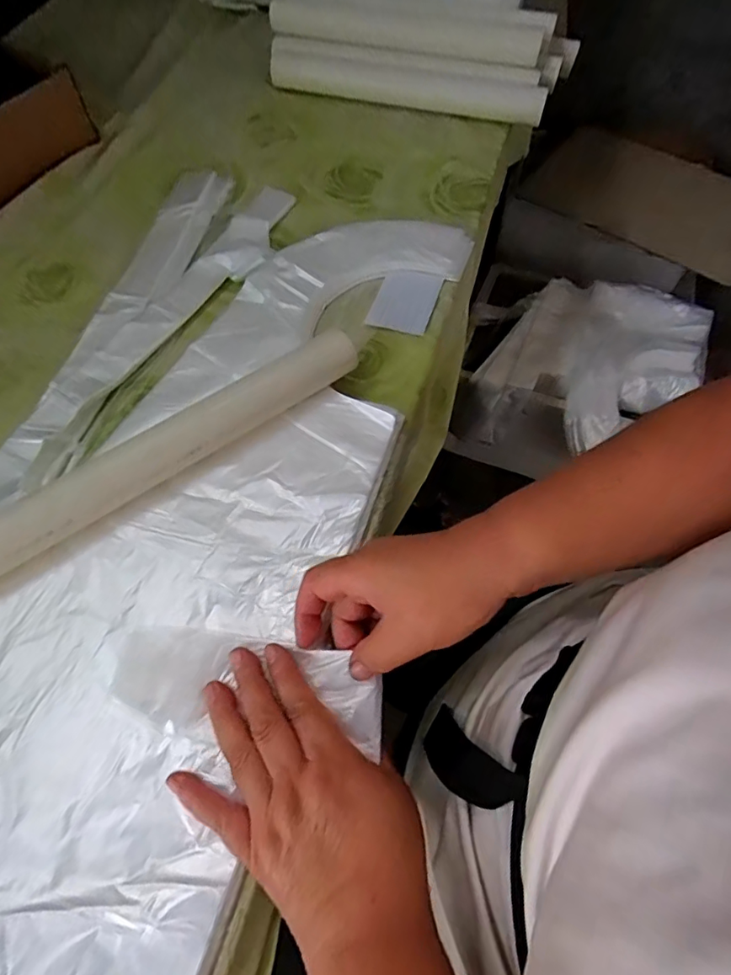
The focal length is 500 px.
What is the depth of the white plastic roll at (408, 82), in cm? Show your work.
Endpoints: (271, 61), (542, 111)
Actual size: about 35.0 cm
Size in pixels = sqrt((542 - 271)^2 + (111 - 61)^2) = 276 px
Distance = focal length * actual size / size in pixels = 500 * 35.0 / 276 = 63.4 cm
